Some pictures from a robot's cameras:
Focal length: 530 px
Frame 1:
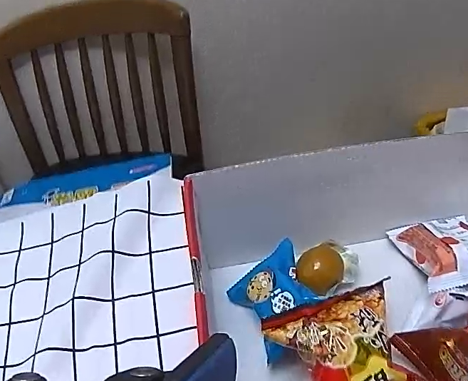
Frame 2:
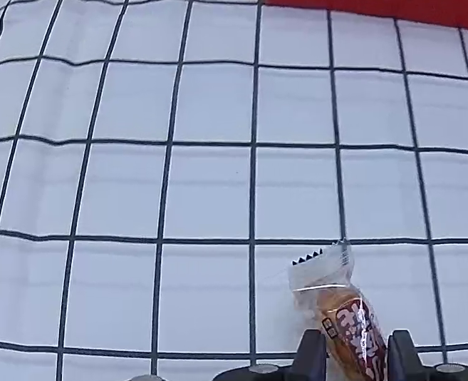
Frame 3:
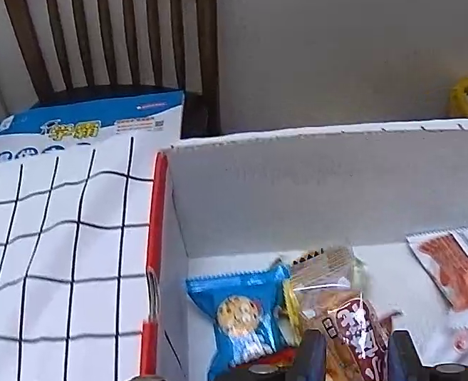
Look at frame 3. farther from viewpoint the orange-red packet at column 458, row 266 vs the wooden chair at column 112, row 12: wooden chair
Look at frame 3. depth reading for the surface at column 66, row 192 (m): 0.43
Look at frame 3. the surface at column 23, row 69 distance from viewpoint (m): 1.08
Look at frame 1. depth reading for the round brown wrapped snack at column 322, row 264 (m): 0.42
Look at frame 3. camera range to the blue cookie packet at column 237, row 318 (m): 0.31
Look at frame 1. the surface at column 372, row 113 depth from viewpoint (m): 1.35
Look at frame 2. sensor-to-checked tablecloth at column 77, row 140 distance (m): 0.24
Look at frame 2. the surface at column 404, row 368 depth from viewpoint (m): 0.11
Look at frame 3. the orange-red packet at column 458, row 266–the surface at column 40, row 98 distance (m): 1.01
